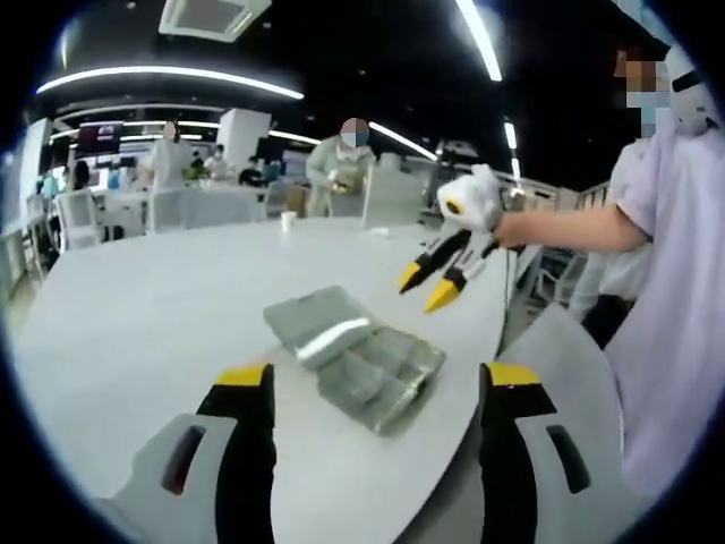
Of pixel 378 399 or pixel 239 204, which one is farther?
pixel 239 204

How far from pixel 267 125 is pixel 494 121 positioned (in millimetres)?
4965

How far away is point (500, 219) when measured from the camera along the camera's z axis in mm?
297

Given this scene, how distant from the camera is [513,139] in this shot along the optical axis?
391.4 centimetres

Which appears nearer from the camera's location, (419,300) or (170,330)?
(170,330)

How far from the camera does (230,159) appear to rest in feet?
14.300

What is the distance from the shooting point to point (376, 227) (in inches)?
56.67

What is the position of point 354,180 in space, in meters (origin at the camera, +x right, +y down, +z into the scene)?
(-0.127, -0.605, 1.682)

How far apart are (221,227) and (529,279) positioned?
2918 millimetres

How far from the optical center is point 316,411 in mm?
254

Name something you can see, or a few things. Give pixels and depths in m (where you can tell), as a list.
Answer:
- tabletop (147, 329)
- box (357, 357): 0.298 m

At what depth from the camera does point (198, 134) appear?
13.624 ft

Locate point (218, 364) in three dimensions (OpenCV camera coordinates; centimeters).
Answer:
(-22.7, 14.8, 28.1)

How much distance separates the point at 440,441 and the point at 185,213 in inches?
48.13

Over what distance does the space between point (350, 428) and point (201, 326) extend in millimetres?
311

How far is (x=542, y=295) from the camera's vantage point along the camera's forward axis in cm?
213.8

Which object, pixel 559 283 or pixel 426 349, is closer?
pixel 426 349

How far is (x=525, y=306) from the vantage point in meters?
2.313
